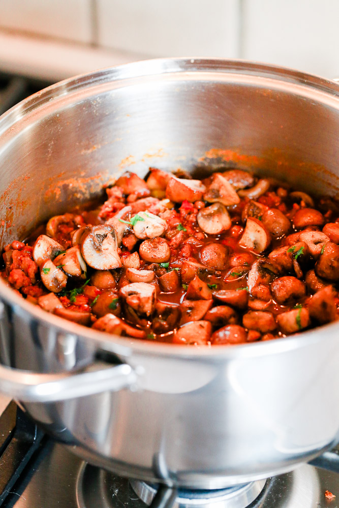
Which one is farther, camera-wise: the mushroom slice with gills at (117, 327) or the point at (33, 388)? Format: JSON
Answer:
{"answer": "mushroom slice with gills at (117, 327)"}
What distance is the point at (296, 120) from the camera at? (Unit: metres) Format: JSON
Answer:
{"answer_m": 0.666}
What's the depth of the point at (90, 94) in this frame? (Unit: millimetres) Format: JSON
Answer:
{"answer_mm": 645}
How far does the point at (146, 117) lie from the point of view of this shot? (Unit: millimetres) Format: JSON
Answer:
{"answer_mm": 697}
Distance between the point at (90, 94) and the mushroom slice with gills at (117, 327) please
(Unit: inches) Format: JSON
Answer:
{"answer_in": 8.8}
